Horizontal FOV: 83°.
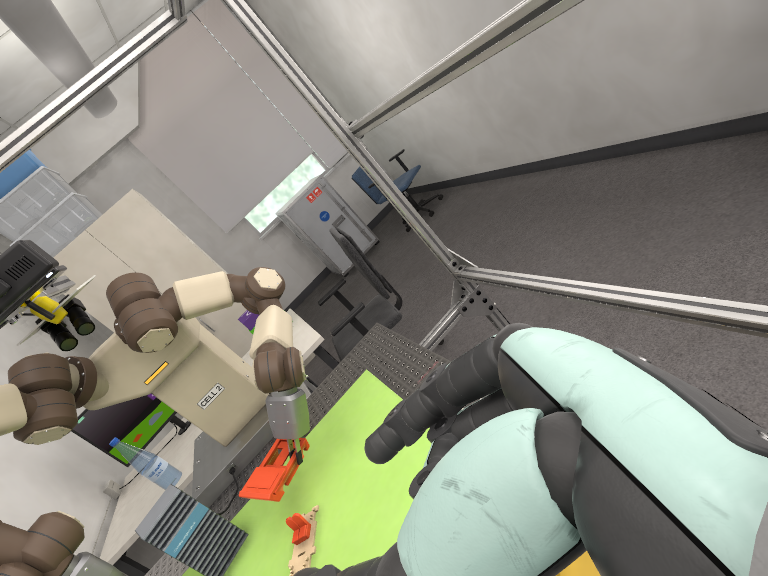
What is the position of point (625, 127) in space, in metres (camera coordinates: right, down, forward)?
(1.518, -1.009, 2.741)

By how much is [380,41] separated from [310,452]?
3783 millimetres

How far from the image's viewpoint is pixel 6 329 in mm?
2912

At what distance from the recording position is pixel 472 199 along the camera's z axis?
4221 mm

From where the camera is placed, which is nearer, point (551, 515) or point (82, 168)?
point (551, 515)

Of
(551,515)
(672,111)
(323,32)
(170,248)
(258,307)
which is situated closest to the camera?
(551,515)

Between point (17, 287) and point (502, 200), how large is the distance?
136.73 inches

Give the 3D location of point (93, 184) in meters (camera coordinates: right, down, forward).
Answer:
(-3.113, -1.109, 4.672)

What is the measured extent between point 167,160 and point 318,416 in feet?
15.257

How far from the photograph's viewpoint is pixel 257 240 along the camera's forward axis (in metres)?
5.379

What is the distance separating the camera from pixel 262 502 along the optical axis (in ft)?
3.469

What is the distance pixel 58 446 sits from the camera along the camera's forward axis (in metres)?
2.342

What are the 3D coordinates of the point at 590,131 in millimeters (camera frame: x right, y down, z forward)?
(1401, -1062, 2959)

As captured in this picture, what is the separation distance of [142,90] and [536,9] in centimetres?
537.3

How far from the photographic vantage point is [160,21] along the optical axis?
1.213m

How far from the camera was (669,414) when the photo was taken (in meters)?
0.062

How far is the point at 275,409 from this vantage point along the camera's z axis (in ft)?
3.037

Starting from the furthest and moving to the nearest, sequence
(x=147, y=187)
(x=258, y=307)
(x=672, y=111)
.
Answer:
(x=147, y=187)
(x=672, y=111)
(x=258, y=307)

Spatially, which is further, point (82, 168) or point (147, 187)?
point (147, 187)

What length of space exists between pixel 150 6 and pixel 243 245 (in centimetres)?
250.3

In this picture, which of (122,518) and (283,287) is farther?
(122,518)

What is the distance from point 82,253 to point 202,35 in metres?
3.027

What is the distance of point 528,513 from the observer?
0.222 ft
